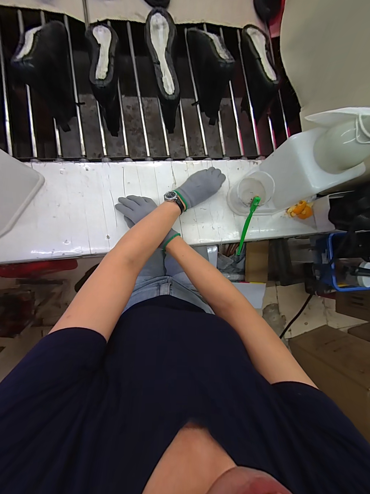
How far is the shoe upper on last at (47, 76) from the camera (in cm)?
42.8
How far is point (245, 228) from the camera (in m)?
0.464
